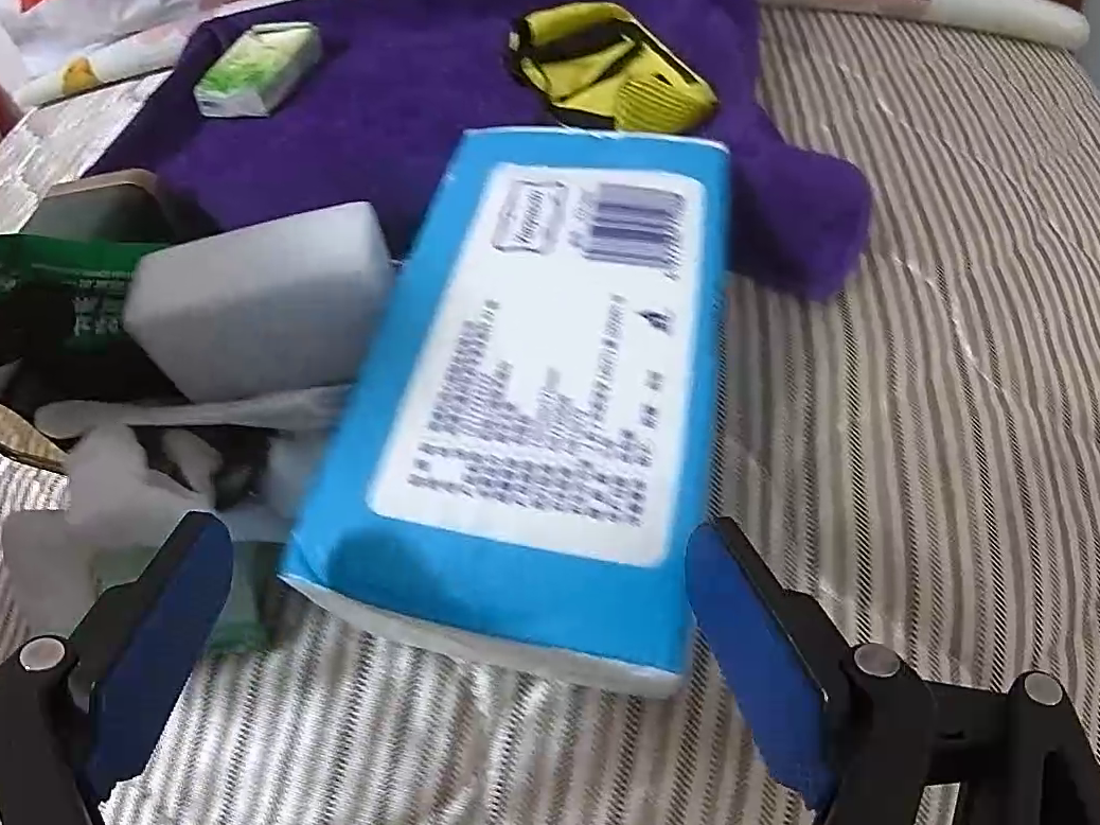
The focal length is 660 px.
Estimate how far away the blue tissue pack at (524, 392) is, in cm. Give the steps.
Real span: about 8.6 cm
Opposite edges: (363, 364), (715, 426)
Span in the image = sqrt((715 - 363)^2 + (426 - 364)^2) = 357 px
Distance from the camera = focal length * real span / span in the image = 660 * 8.6 / 357 = 15.9 cm
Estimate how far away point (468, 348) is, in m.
0.158
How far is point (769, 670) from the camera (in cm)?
7.6
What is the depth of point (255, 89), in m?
0.342
